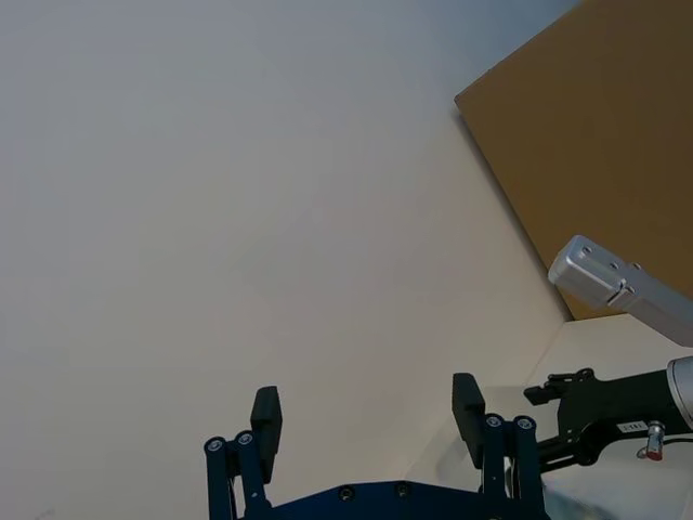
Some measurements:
What distance separates pixel x=425, y=167 from the camera? 74.0 cm.
Looking at this photo, is pixel x=495, y=17 or pixel x=361, y=150 farther from where the picture was taken? Pixel x=495, y=17.
How far away does pixel x=326, y=29 sit from the point where this was shot? 68.8 cm.
Which has the larger depth value, pixel x=305, y=161 or pixel x=125, y=274? Pixel x=305, y=161.
